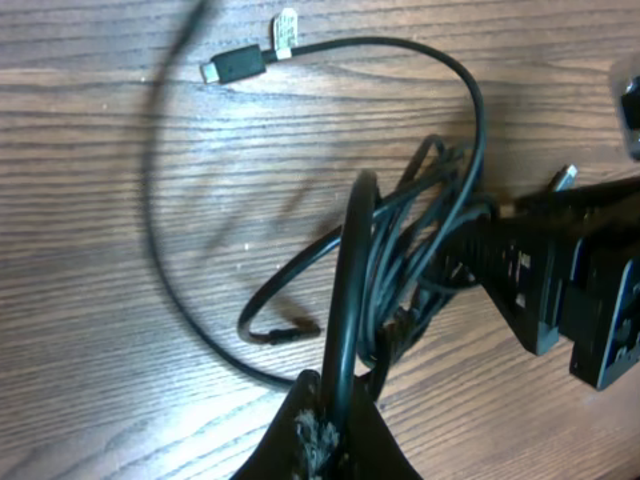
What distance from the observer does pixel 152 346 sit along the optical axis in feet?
0.694

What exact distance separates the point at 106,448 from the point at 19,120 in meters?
0.156

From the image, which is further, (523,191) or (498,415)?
(498,415)

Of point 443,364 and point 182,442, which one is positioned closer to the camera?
point 182,442

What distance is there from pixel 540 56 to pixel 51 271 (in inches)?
11.15

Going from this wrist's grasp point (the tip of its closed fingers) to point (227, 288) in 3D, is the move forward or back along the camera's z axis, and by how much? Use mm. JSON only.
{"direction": "forward", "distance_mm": 123}

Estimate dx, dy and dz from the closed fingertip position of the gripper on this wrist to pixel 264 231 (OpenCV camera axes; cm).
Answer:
(-3.0, -3.8, 12.3)

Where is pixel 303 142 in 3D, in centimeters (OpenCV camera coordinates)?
(-0.8, -4.8, 21.5)

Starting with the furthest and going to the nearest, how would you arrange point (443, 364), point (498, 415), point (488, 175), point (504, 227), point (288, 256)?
point (498, 415), point (443, 364), point (488, 175), point (288, 256), point (504, 227)

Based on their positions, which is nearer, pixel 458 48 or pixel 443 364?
pixel 458 48

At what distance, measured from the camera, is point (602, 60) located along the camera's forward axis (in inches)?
10.59

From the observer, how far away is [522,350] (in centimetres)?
30.1

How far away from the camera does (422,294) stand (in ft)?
0.778

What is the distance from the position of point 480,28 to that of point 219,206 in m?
0.171

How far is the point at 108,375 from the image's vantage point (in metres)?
0.207

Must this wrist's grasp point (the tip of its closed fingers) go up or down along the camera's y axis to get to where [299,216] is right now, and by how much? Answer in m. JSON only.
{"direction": "up", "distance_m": 0.046}

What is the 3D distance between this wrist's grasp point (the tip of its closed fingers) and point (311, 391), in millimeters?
15

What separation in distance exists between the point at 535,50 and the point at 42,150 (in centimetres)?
26.2

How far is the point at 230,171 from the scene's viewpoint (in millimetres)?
206

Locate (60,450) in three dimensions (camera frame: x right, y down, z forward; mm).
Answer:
(-123, 99, 207)

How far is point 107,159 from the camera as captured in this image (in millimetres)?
187

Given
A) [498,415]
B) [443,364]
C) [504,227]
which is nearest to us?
[504,227]

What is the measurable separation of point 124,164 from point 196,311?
0.250 ft

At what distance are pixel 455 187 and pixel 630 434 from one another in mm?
321

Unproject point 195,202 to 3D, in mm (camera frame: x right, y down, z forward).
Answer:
(-58, -18, 204)

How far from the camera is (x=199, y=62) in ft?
0.627

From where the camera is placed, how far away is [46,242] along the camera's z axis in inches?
7.33
